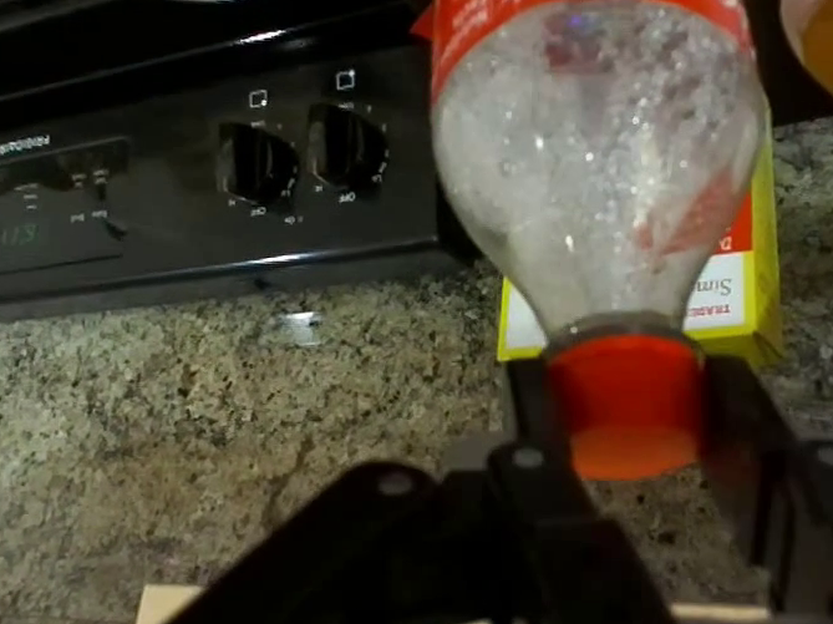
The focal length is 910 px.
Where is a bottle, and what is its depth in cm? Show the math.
Location: (592, 86)
Opposite edges: (442, 181), (747, 181)
Apparent size = 747 - 442 = 305 px
Physical size ~ 6.1 cm
Distance from the camera = focal length * physical size / apparent size = 910 * 6.1 / 305 = 18.2 cm
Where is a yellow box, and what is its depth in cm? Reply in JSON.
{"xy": [736, 314], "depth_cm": 42.1}
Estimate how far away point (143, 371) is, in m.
0.754
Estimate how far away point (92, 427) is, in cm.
75.4
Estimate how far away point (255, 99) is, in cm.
65.4
